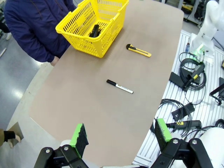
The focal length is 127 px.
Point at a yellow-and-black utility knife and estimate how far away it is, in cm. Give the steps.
Position in the image: (138, 50)
Endpoints: (126, 45), (150, 57)
Size in pixels = √((150 - 126)² + (57 - 45)²) = 27 px
True size ≈ 14.5 cm
Distance from the camera = focal length · true size / size in pixels = 127 · 14.5 / 27 = 68.2 cm
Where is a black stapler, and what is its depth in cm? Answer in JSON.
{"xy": [94, 31], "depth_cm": 68.5}
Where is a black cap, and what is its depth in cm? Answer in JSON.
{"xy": [111, 82], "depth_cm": 59.8}
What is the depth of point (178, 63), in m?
0.772
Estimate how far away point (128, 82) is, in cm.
59.7
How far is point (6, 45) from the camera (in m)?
2.239
